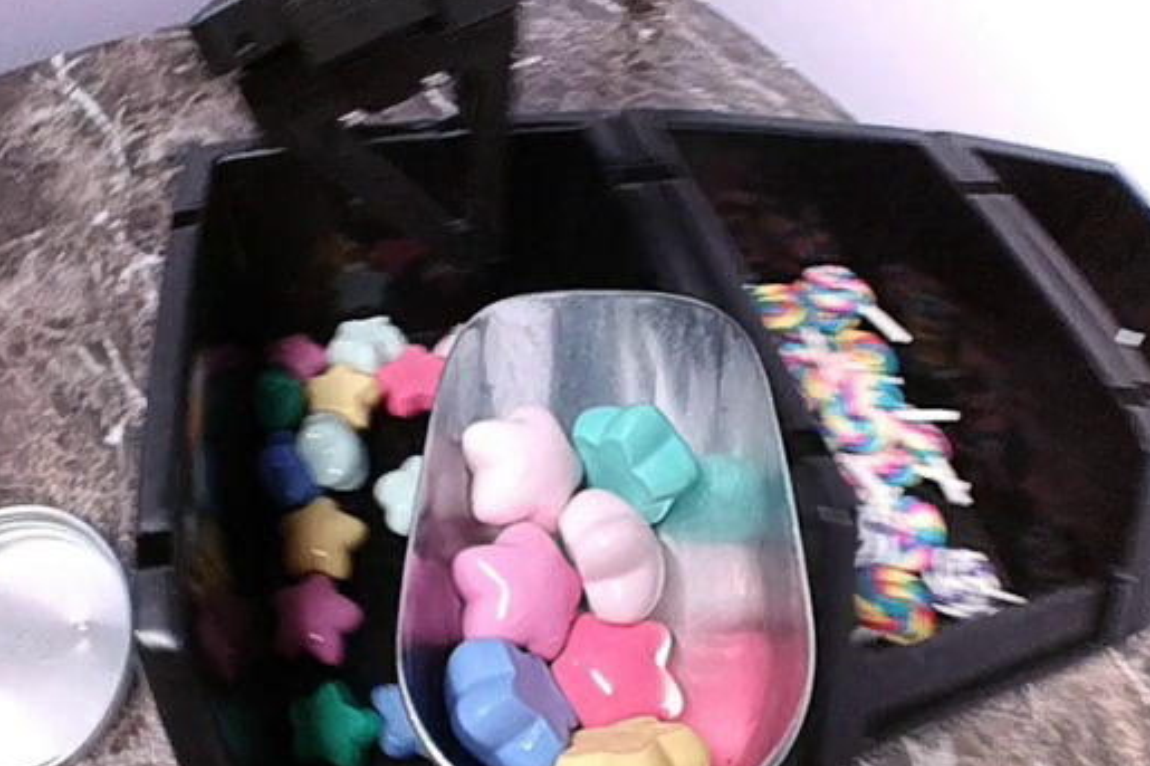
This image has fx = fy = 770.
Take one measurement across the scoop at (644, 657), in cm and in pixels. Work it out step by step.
Real size ≈ 5.6 cm
Opposite edges: (398, 657), (811, 657)
Apparent size = 811 - 398 = 413 px
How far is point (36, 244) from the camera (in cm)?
26.1
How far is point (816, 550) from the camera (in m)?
0.139
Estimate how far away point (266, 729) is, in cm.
14.6
